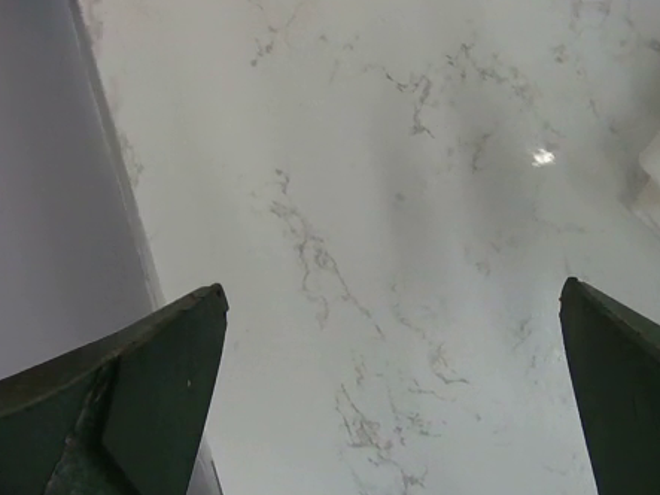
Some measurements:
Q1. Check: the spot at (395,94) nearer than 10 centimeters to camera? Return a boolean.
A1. False

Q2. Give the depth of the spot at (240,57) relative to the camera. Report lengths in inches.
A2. 10.8 inches.

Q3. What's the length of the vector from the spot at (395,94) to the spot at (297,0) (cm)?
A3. Somewhere around 6.3 centimeters.

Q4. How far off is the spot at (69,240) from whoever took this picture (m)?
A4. It's 0.346 meters away.

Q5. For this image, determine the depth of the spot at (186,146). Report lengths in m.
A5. The spot at (186,146) sits about 0.298 meters away.

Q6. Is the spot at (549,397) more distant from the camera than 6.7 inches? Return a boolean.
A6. True

